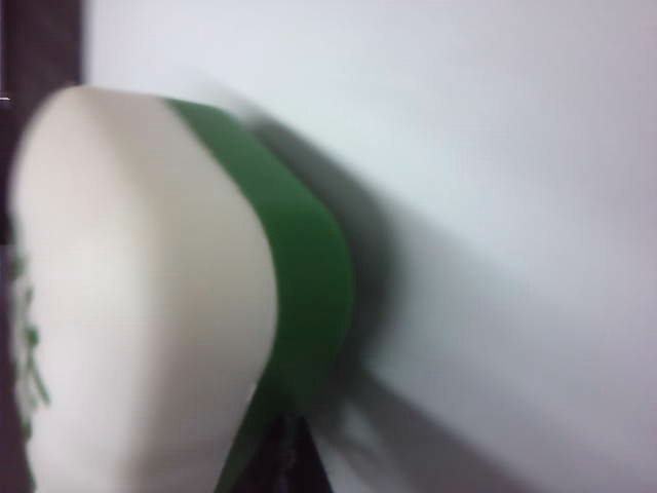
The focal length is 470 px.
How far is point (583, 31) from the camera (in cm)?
7.4
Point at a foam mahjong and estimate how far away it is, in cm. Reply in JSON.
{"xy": [145, 298], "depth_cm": 7.3}
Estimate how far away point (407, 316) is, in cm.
10.6
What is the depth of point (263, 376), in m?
0.085
